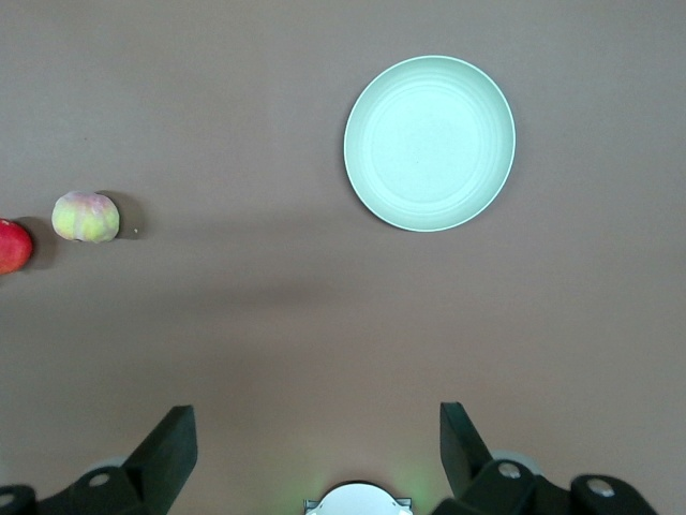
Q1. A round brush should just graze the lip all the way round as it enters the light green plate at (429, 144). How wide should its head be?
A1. 8.3 in

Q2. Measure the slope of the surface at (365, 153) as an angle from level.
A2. 14 deg

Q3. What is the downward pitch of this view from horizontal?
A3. 76 deg

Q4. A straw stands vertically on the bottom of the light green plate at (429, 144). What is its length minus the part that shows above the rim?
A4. 0.6 in

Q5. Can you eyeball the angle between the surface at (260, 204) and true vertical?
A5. 90 deg

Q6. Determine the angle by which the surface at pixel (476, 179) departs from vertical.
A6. 70 deg

